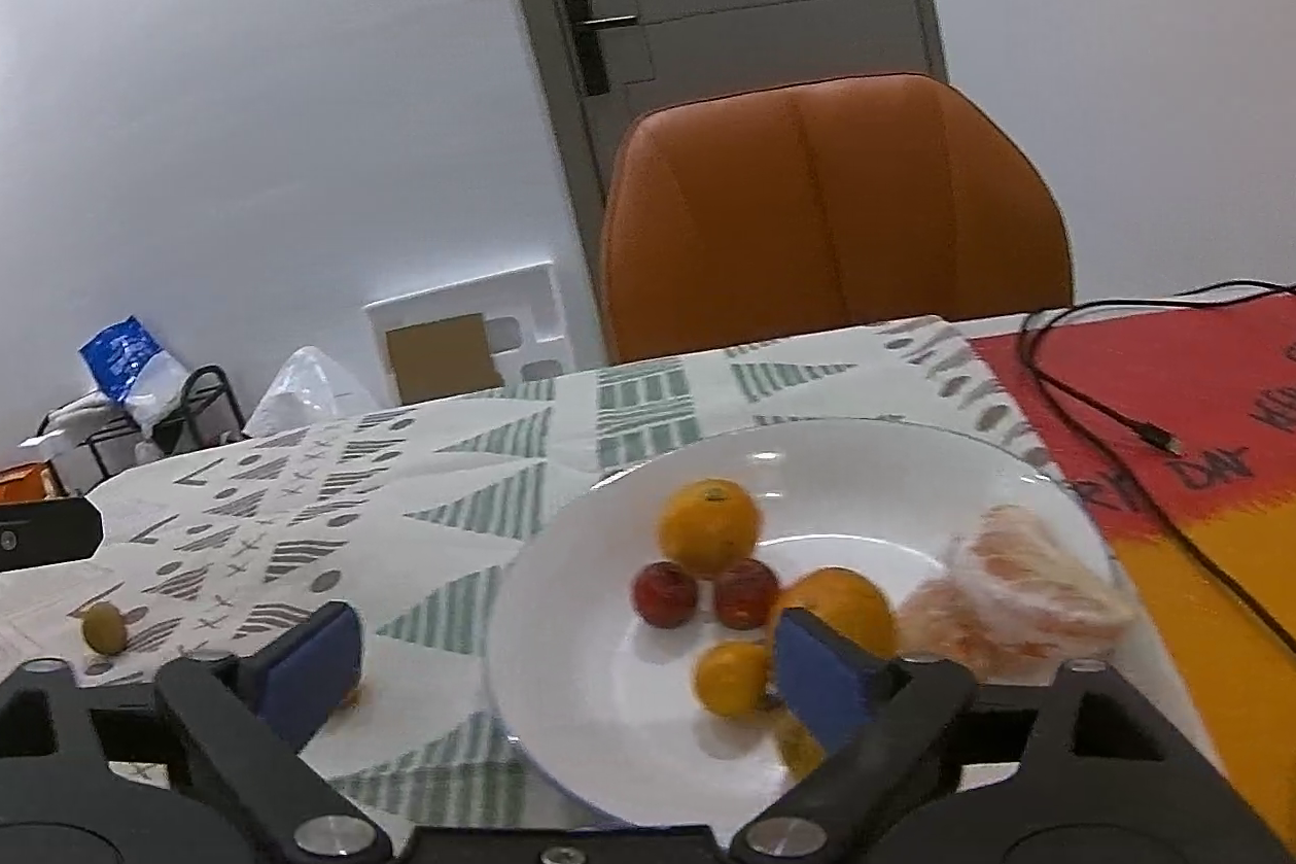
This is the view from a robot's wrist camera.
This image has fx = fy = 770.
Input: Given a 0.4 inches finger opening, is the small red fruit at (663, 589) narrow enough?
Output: No.
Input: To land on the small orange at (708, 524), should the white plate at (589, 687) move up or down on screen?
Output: Up.
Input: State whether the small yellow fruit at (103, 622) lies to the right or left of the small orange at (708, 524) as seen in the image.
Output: Left.
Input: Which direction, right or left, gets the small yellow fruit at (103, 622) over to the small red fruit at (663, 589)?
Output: Right.
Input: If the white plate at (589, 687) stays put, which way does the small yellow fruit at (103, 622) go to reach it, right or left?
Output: Right.
